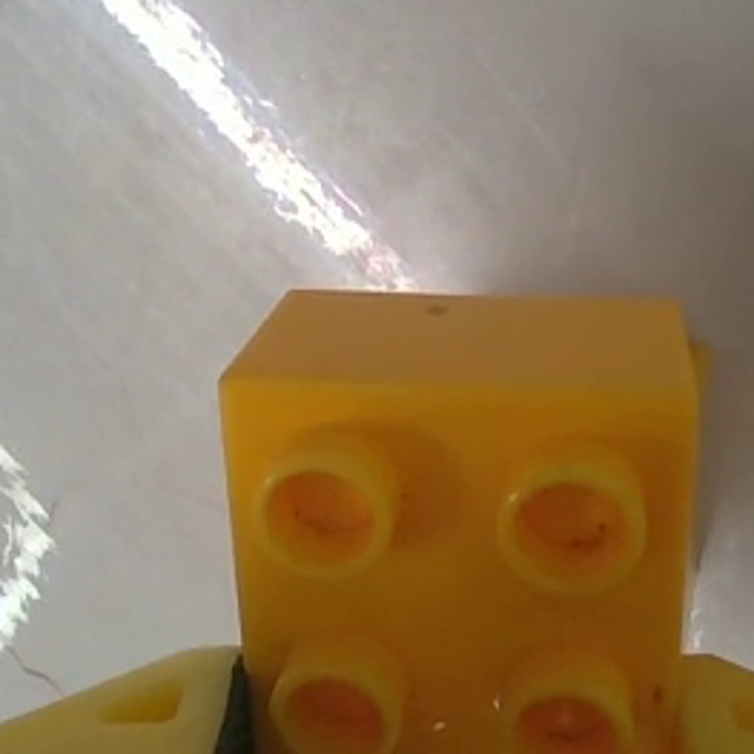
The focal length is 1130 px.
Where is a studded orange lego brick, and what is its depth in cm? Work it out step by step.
Location: (460, 471)
Edge pixels: (245, 643), (678, 643)
Size in the image = 678 − 245 = 433 px
Physical size ≈ 3.1 cm
Depth = focal length × physical size ÷ size in the image = 1130 × 3.1 ÷ 433 = 8.1 cm
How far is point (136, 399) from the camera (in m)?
0.156
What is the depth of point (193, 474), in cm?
15.8
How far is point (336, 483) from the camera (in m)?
0.075
